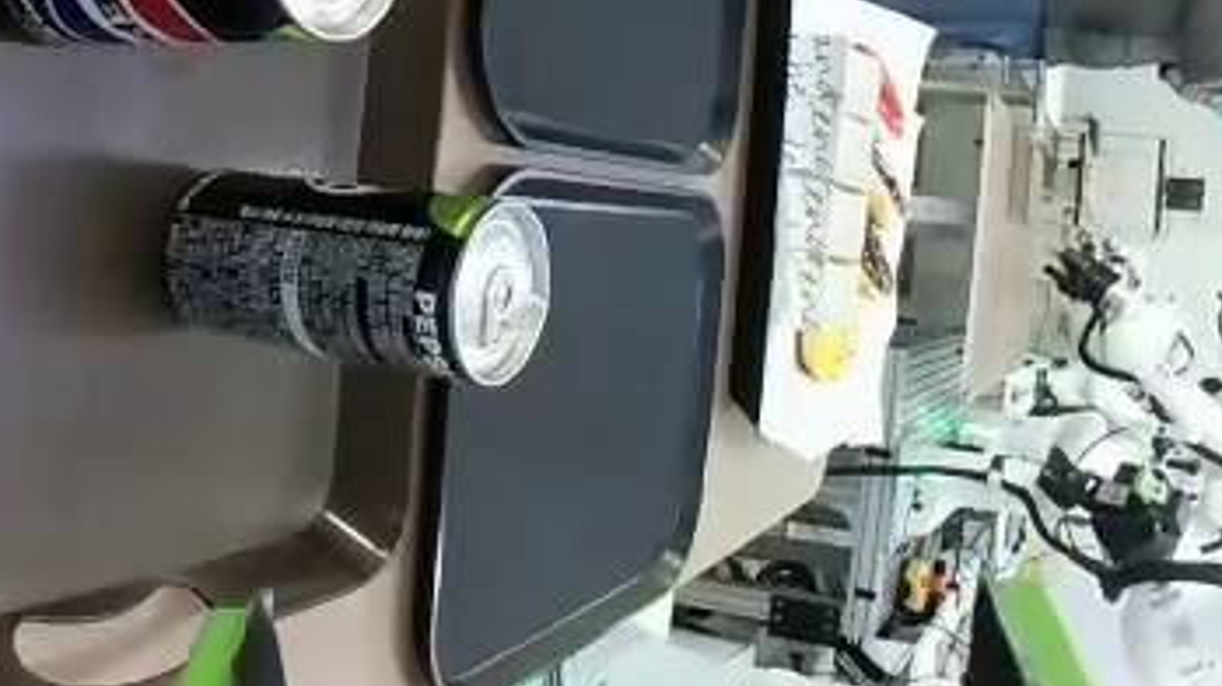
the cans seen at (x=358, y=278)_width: 49 mm
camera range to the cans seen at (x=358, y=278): 341 mm
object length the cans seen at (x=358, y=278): 118 mm
